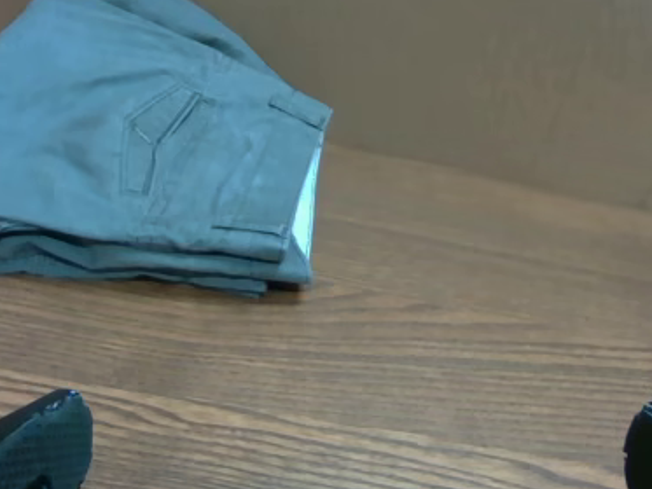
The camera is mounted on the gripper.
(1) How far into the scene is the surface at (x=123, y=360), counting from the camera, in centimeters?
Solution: 31.3 centimeters
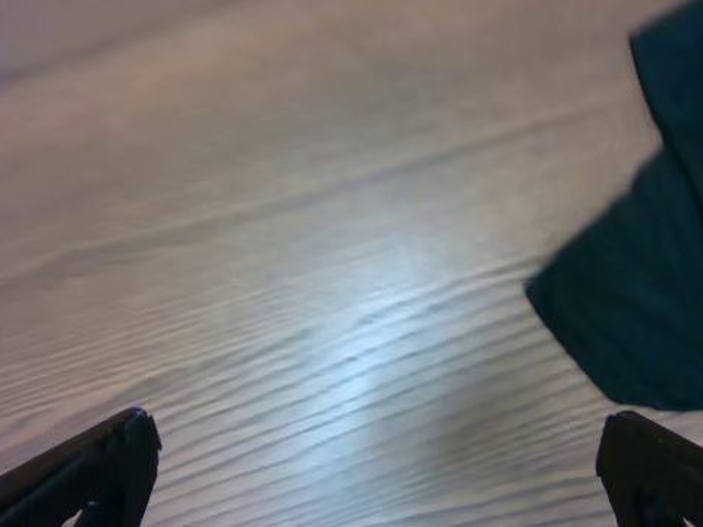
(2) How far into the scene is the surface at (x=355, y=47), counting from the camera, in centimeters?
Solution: 32.9 centimeters
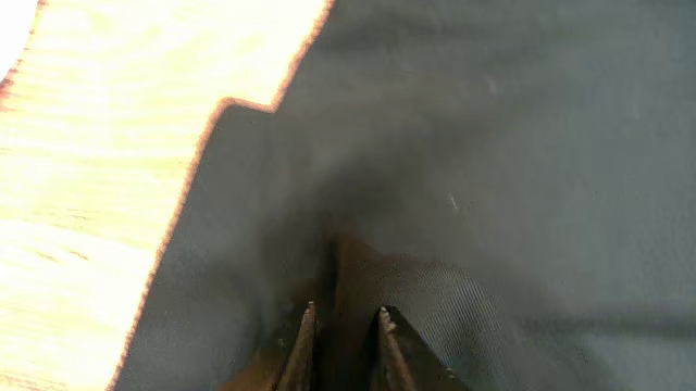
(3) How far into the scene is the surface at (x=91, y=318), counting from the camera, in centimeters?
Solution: 17.7 centimeters
